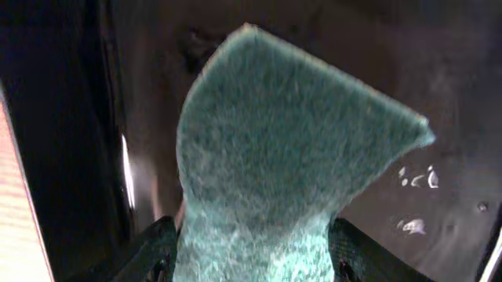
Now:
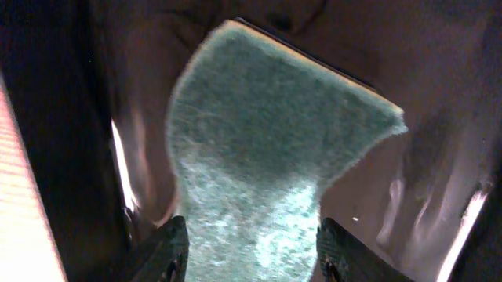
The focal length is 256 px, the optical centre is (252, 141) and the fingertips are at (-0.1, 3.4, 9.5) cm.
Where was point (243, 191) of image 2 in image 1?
[255, 206]
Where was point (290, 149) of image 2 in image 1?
[309, 160]
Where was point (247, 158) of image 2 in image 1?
[261, 170]
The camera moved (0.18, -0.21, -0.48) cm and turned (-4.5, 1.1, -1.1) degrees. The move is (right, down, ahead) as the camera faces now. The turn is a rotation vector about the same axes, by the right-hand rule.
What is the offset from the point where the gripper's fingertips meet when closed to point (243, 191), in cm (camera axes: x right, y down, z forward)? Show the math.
Same point in image 1: (255, 206)
Lens distortion: small
Corrected for the turn = (255, 206) rotated by (4.5, -1.1, 1.1) degrees = (249, 185)
Disparity in x = 249 - 243 = 6 px, too small to triangulate
Depth ≈ 12.5 cm
Right of the camera = (x - centre x) × depth / focal length = (243 - 252) × 12.5 / 256 = -0.4 cm
Down from the camera = (y - centre y) × depth / focal length = (191 - 141) × 12.5 / 256 = 2.4 cm
Offset = (right, down, depth) - fingertips = (-0.4, 2.4, 12.5) - (-0.1, 3.4, 9.5) = (-0.3, -1.0, 3.0) cm
Between the fingers? no
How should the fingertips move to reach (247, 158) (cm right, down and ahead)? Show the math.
Same point in image 1: (261, 170)
Lens distortion: small
Corrected for the turn = (261, 170) rotated by (4.5, -1.1, 1.1) degrees = (256, 150)
Disparity in x = 256 - 247 = 9 px, too small to triangulate
Depth ≈ 11.9 cm
Right of the camera = (x - centre x) × depth / focal length = (247 - 252) × 11.9 / 256 = -0.2 cm
Down from the camera = (y - centre y) × depth / focal length = (158 - 141) × 11.9 / 256 = 0.8 cm
Offset = (right, down, depth) - fingertips = (-0.2, 0.8, 11.9) - (-0.1, 3.4, 9.5) = (-0.1, -2.6, 2.4) cm
Between the fingers? no
